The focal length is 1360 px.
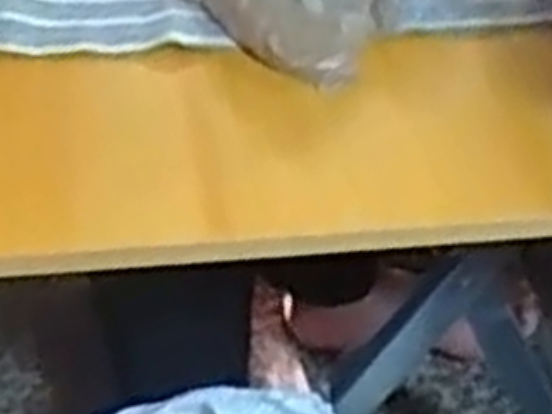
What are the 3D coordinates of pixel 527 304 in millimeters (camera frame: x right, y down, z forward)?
(224, 87, 1219)

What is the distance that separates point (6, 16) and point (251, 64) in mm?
118

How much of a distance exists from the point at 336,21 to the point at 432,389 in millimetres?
656

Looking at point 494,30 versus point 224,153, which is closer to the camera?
point 224,153

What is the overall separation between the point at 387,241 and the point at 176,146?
0.347 feet

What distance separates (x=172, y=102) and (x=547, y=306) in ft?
2.329

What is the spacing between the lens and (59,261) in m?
0.523

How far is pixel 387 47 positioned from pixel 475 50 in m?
0.049

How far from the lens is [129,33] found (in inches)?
24.90

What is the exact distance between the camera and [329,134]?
614mm

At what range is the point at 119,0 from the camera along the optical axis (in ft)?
2.157

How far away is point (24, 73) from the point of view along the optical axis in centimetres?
62.2

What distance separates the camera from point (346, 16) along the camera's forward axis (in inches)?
24.64

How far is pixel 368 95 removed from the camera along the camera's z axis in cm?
62.3

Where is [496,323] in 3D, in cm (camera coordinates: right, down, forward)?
(19.6, 10.4, 122.0)

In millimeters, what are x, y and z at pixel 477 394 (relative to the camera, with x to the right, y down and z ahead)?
(180, 167, 1225)

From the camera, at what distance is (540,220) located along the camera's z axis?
0.574 meters

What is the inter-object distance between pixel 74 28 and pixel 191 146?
0.281 feet

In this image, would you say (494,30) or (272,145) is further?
(494,30)

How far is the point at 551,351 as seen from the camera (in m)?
1.227
